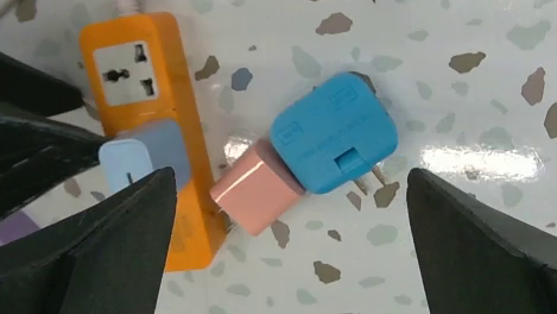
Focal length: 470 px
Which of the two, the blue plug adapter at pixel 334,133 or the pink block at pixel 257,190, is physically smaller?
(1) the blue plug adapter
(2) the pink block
2

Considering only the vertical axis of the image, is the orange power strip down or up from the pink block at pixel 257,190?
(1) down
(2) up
2

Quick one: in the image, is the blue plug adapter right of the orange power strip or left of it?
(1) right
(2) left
1

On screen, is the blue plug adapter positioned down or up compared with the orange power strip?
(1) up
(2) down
2

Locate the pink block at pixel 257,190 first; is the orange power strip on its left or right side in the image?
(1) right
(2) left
2

